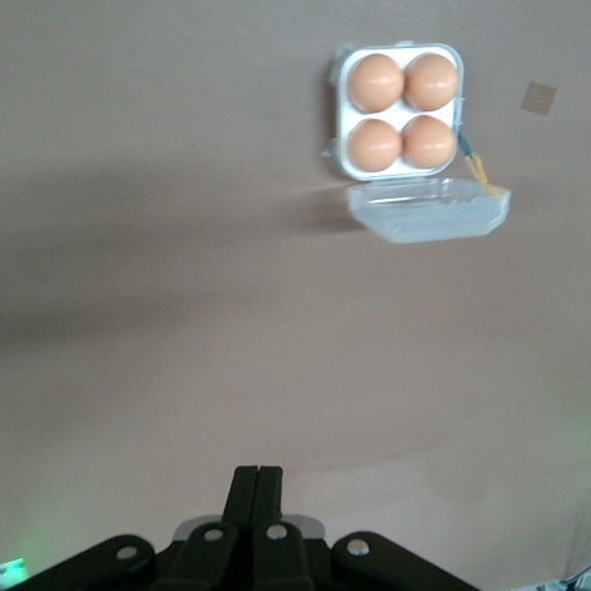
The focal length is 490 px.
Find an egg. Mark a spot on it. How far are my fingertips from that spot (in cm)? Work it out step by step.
Where the fingertips would meet: pixel (259, 494), depth ≈ 16.4 cm
Egg: pixel (377, 76), depth ≈ 36.4 cm
Ahead = object depth - fingertip depth = 36.4 - 16.4 = 20.0 cm
Right of the fingertips ≈ 7.6 cm
Down from the fingertips ≈ -23.6 cm
Total distance = sqrt(ahead^2 + right^2 + down^2) = sqrt(20.0^2 + 7.6^2 + (-23.6)^2) = 31.9 cm
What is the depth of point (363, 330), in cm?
51.7
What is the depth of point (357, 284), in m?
0.492
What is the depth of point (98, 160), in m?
0.398
